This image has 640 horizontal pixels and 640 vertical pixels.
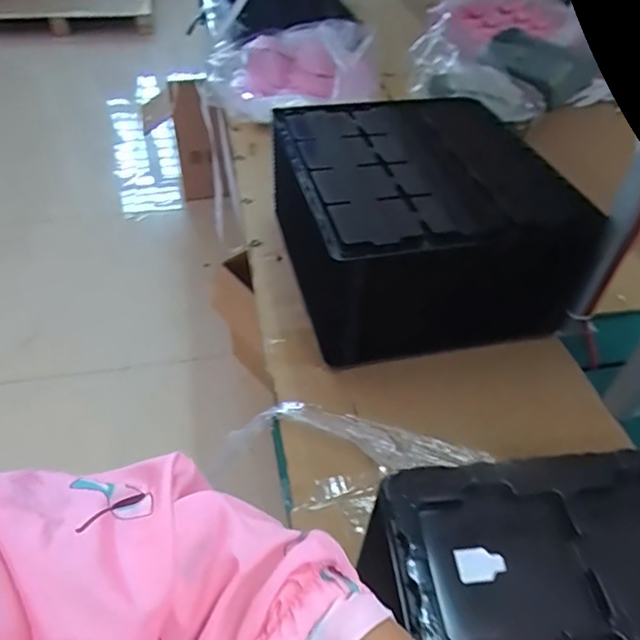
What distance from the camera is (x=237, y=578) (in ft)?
0.670

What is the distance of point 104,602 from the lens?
0.604 ft

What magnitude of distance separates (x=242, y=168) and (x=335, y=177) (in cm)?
46.5

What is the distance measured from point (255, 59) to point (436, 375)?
106.7 cm

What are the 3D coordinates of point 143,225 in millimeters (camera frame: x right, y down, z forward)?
(-859, -458, 2644)

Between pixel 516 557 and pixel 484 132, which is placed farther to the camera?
pixel 484 132

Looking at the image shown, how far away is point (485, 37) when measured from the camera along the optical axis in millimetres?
1700

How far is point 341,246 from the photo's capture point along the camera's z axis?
60.0 cm

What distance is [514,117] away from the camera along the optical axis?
3.842 ft

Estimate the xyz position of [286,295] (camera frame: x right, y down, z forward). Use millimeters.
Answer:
(-50, -37, 799)

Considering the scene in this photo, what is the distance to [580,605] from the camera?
1.025 ft

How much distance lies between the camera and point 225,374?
1665mm

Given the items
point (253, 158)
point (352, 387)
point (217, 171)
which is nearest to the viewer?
point (352, 387)

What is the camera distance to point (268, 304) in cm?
81.7

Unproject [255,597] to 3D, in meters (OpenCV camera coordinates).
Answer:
(-0.024, 0.103, 0.202)

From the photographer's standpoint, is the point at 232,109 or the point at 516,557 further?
the point at 232,109

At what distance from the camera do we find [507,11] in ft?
5.570

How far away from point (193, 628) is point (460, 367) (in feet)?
1.836

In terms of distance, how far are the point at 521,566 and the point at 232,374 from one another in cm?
138.1

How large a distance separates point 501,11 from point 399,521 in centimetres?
181.3

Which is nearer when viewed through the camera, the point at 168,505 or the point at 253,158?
the point at 168,505

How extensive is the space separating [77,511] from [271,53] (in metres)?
1.425

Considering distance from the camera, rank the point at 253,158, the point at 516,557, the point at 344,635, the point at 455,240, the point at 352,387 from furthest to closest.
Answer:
the point at 253,158, the point at 352,387, the point at 455,240, the point at 516,557, the point at 344,635
